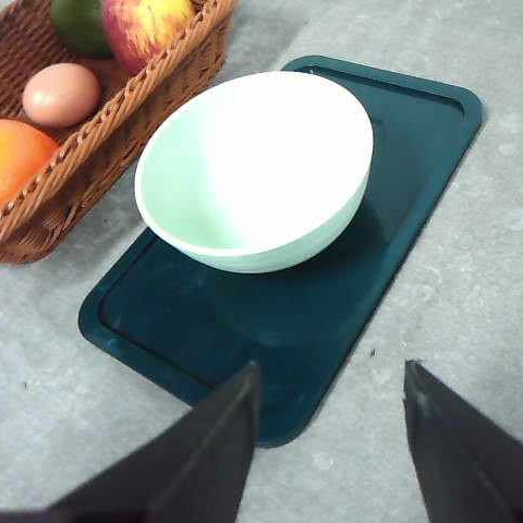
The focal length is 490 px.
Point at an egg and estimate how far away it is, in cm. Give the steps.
Pixel: (62, 95)
Edges: (61, 63), (61, 126)
Apparent size = 126 − 63 = 63 px
Actual size ≈ 4.7 cm
Distance = focal length × actual size / apparent size = 490 × 4.7 / 63 = 36.6 cm
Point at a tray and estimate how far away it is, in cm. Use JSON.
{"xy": [185, 321], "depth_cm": 29.0}
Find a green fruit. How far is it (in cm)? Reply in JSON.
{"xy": [76, 19], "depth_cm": 39.5}
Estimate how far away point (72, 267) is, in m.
0.330
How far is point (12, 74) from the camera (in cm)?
41.0
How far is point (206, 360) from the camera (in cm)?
27.4
